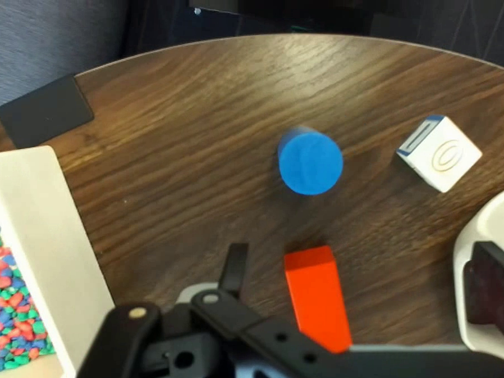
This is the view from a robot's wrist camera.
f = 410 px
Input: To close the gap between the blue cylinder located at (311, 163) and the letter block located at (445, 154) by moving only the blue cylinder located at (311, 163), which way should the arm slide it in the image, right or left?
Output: right
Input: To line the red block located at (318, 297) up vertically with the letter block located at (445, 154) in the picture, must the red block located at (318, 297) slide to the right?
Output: yes
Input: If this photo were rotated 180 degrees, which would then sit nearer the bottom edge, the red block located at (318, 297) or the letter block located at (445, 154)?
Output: the letter block
